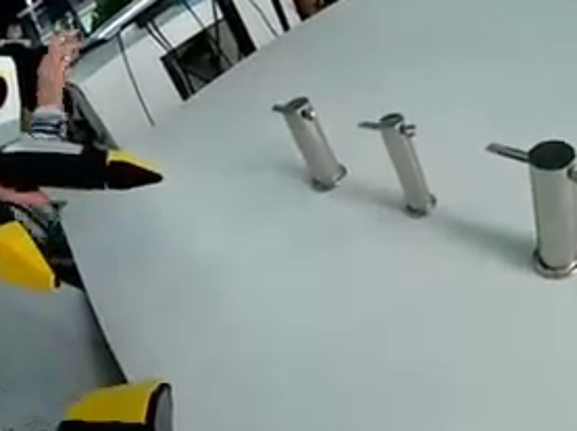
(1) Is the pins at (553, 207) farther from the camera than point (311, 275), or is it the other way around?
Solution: Point (311, 275) is more distant.
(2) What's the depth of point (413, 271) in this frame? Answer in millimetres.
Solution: 221 mm from the camera.
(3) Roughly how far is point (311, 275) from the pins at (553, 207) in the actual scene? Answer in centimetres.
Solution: About 14.2 cm.
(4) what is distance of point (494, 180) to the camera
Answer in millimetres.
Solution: Roughly 241 mm from the viewpoint.
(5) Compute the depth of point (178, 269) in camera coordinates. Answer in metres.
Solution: Close to 0.324 m.
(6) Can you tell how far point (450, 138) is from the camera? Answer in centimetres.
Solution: 29.1 cm or so.
